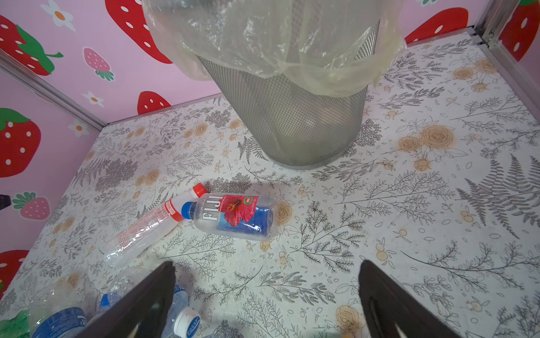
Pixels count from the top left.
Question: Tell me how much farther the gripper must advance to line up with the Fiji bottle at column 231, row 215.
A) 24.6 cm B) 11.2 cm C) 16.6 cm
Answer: C)

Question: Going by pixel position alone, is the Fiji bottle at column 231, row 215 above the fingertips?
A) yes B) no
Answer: A)

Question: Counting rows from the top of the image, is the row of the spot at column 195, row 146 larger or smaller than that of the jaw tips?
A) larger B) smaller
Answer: B)

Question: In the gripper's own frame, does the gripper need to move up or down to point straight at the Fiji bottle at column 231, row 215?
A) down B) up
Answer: A)

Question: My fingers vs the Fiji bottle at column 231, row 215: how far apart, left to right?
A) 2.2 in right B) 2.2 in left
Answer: B)

